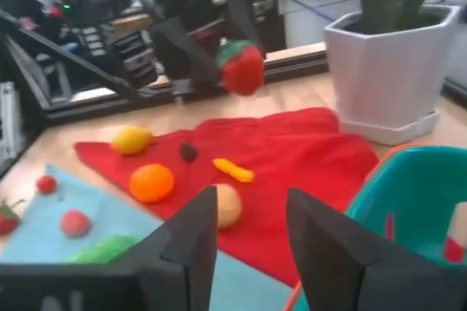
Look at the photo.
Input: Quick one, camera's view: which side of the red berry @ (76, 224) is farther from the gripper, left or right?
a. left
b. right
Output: a
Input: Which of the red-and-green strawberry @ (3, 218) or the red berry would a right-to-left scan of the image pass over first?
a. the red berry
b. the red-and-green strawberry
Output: a
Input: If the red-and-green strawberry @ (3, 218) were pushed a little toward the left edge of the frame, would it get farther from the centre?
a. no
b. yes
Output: b
